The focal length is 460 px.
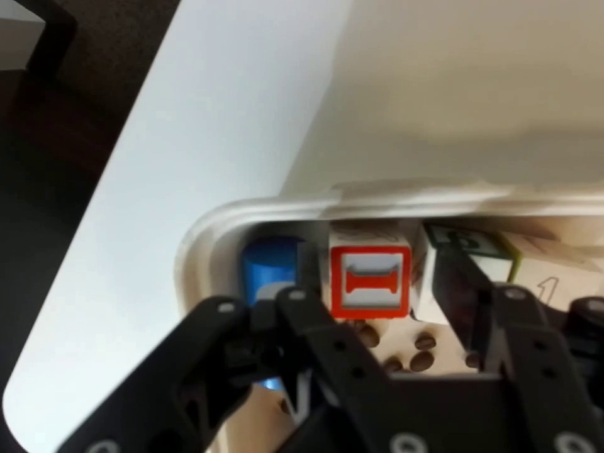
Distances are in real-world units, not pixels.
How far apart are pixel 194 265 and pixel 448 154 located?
11.1 centimetres

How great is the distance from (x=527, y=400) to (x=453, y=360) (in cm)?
2.5

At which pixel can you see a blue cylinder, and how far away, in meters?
(268, 270), 0.179 meters

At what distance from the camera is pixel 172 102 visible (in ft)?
0.617

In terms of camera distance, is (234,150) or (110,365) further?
(110,365)

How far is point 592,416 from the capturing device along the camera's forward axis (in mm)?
75

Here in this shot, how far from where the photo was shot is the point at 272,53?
0.588 feet

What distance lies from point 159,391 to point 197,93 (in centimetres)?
13.1

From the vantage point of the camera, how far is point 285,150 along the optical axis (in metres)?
0.193

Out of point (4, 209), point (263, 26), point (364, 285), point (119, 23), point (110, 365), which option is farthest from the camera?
point (119, 23)

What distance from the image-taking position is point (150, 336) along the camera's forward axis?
233 millimetres

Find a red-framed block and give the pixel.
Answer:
[369,314]

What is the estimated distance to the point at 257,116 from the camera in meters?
0.188

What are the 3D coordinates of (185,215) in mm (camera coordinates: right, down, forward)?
(-53, -5, 207)

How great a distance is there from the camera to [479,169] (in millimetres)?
192

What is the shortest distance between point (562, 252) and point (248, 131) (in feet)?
0.437

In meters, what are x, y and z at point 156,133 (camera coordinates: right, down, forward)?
(-0.061, -0.039, 0.193)

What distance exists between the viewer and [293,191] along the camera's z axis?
20.0 cm

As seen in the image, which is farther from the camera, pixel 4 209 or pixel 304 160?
pixel 4 209
